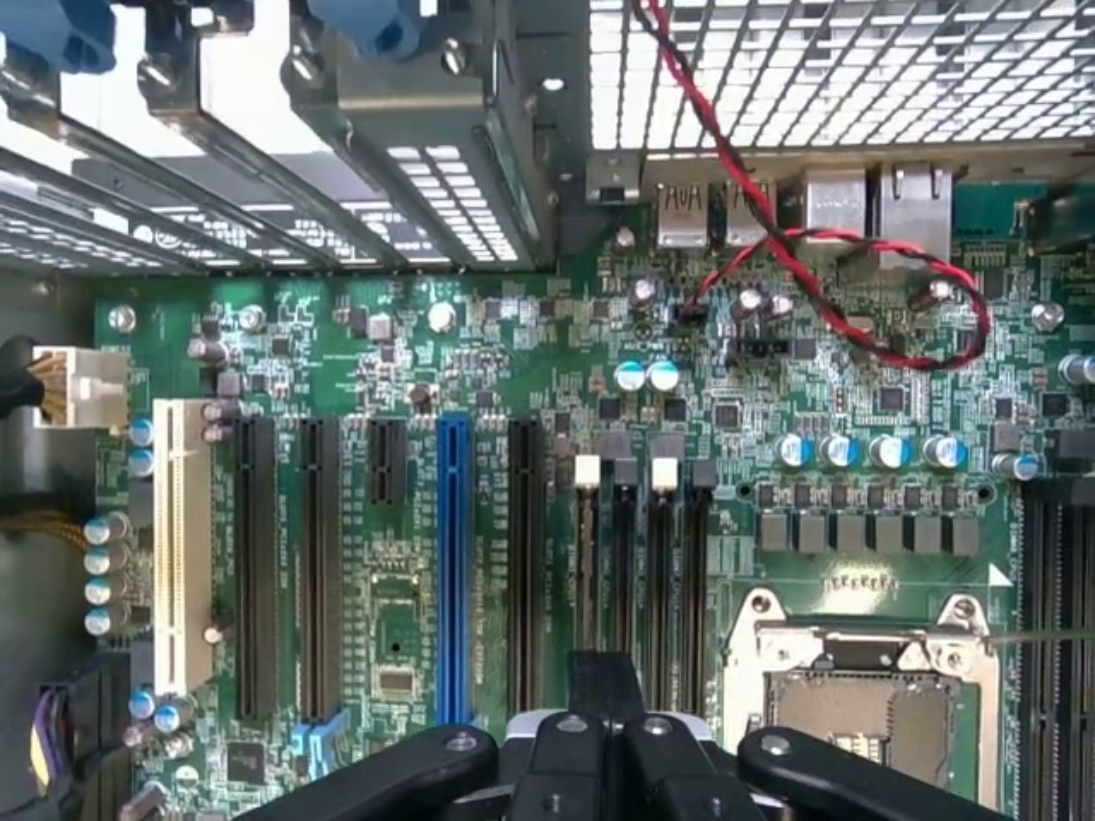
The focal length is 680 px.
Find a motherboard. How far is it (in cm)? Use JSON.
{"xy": [397, 491], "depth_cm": 19.5}
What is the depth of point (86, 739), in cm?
19.2
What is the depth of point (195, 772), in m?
0.208
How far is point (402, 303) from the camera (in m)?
0.201
